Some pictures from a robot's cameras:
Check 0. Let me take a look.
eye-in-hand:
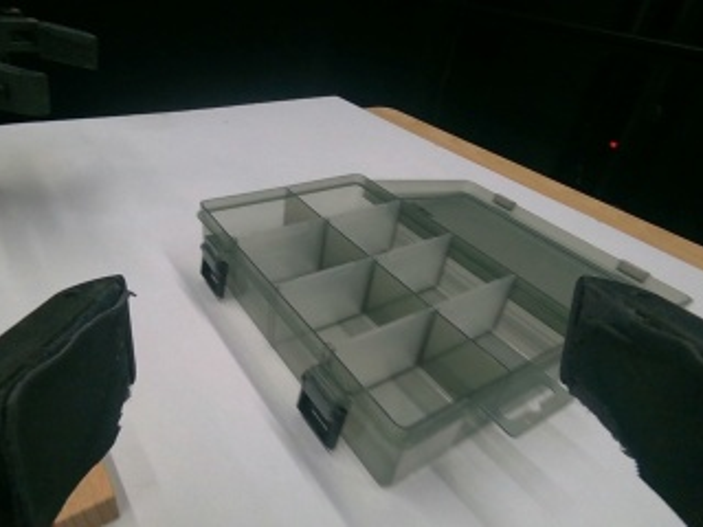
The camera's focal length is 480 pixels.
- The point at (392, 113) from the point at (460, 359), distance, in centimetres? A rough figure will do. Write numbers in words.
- Fifty-seven centimetres
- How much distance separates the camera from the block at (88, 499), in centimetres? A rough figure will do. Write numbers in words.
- Sixteen centimetres
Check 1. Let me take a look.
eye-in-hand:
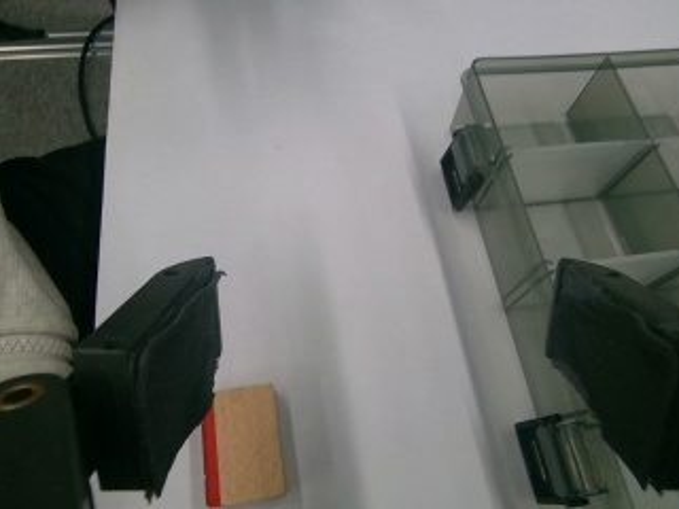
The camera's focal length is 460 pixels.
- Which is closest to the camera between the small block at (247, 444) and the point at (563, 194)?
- The small block at (247, 444)
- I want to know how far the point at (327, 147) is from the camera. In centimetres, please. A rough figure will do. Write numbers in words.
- Twenty-two centimetres
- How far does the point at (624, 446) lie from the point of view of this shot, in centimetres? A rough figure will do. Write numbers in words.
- Seven centimetres
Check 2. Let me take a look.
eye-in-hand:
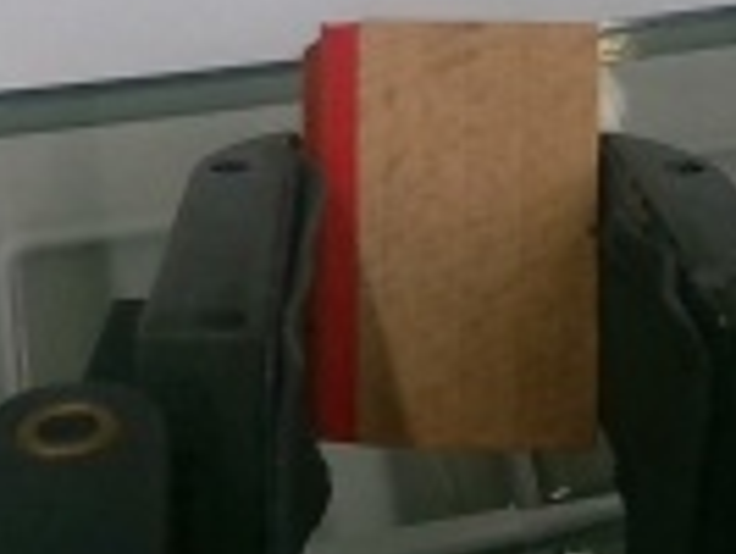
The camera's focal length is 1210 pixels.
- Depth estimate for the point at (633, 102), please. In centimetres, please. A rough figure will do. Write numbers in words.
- Fifteen centimetres
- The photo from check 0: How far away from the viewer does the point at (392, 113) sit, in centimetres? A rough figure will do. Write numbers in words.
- Seventy-four centimetres
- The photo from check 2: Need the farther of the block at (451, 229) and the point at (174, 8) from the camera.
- The point at (174, 8)
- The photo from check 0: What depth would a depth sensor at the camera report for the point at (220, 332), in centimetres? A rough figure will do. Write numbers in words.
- Twenty-six centimetres
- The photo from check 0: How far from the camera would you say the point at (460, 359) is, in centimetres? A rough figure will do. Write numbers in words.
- Twenty-three centimetres
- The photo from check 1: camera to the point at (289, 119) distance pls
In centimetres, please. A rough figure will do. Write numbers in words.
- Twenty-three centimetres
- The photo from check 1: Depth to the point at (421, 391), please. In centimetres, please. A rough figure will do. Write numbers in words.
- Eighteen centimetres
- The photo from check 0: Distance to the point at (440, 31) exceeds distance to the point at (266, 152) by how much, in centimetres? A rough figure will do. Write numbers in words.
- Eighty-eight centimetres
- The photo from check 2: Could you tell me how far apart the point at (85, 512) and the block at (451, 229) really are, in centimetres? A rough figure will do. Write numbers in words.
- Three centimetres
